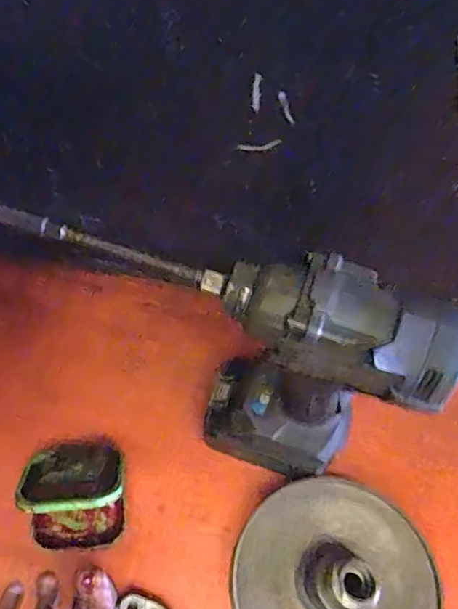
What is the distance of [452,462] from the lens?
491 millimetres

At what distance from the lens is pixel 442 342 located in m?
0.269

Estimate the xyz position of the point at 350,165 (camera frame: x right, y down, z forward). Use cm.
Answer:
(8.8, -10.0, 39.8)

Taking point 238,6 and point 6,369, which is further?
point 6,369

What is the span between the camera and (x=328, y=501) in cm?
43.4

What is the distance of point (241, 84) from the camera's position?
1.128 feet

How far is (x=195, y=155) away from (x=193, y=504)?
0.959 ft

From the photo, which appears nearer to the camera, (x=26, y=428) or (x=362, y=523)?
(x=362, y=523)

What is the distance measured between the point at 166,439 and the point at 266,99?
0.302 metres

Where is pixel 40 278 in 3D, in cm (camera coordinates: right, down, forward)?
(-19.7, -2.7, 54.3)

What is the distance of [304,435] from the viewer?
403 millimetres

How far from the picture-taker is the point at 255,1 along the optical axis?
278mm

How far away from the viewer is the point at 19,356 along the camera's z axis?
0.517 metres

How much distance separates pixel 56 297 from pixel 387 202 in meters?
0.331

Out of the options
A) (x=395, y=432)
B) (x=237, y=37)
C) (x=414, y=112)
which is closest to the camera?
(x=237, y=37)

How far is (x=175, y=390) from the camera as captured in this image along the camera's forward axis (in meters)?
0.510

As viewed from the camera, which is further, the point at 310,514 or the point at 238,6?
the point at 310,514

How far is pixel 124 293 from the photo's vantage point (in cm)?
54.7

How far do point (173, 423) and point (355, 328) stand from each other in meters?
0.269

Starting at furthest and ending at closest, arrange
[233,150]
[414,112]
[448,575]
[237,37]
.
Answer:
[448,575] > [233,150] > [414,112] > [237,37]

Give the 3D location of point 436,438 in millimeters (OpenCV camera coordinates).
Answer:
(195, 126, 500)

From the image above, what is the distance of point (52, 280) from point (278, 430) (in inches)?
11.34

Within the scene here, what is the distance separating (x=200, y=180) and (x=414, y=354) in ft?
0.788
